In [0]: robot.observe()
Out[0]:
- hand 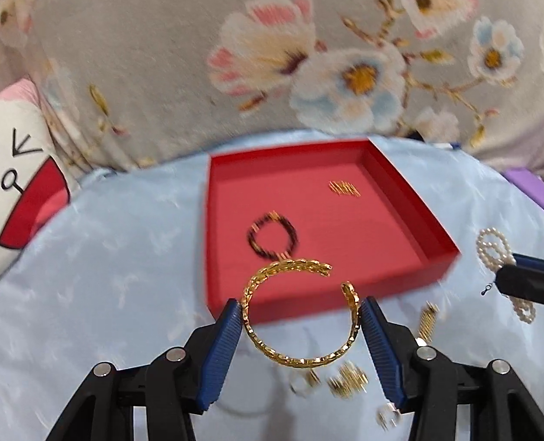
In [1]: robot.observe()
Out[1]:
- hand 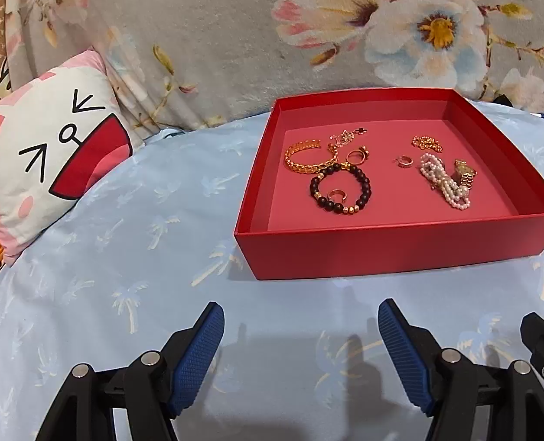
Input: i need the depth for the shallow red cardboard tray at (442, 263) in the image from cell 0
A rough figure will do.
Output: 22 centimetres.
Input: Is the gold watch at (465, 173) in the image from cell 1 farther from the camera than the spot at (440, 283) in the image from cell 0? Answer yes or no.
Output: No.
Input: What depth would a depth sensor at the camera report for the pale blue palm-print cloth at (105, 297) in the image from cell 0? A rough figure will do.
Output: 26 centimetres.
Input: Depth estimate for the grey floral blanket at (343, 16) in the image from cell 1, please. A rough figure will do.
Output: 31 centimetres.
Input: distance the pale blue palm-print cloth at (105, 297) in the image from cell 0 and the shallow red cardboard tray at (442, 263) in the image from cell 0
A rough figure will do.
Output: 36 centimetres.
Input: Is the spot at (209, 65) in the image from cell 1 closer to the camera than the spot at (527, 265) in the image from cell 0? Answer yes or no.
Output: No.
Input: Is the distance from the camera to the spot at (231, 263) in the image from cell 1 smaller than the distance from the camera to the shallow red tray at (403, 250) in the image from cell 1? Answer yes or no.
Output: No.
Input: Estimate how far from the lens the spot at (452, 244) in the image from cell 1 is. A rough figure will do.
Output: 14 centimetres.
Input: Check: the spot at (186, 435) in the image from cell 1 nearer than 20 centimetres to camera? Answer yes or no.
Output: Yes.
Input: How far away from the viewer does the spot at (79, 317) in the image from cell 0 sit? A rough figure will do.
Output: 23 centimetres.
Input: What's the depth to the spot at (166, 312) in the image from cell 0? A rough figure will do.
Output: 24 centimetres.
